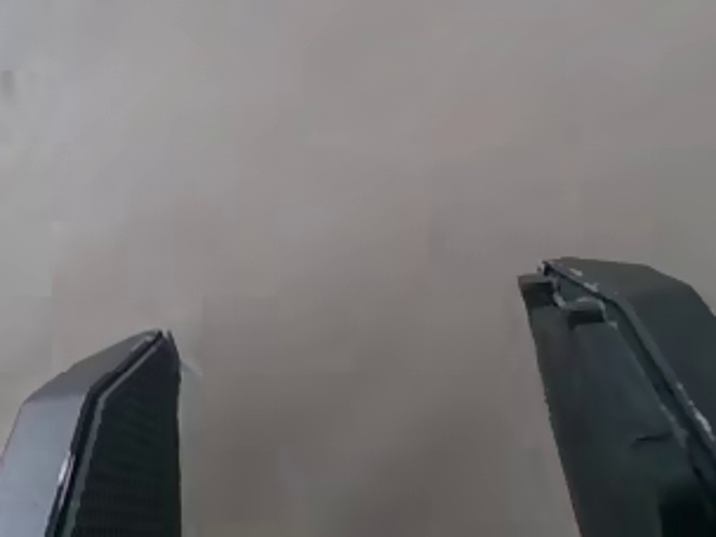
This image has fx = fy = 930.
the spot at (x=220, y=257) distance from lens (millimeters): 127
closer to camera (the spot at (x=677, y=349) vs the spot at (x=290, y=182)): spot at (x=677, y=349)
the spot at (x=144, y=399) depth from viewpoint (millimeters): 88
nearest to cam (the spot at (x=557, y=389)|the spot at (x=45, y=147)): spot at (x=557, y=389)
depth to the spot at (x=667, y=396) (millimeters): 71
Euclidean the spot at (x=45, y=147)–the spot at (x=220, y=257) (millimeters): 35
measured distance the spot at (x=667, y=396) to the spot at (x=677, y=349) (millimeters): 4
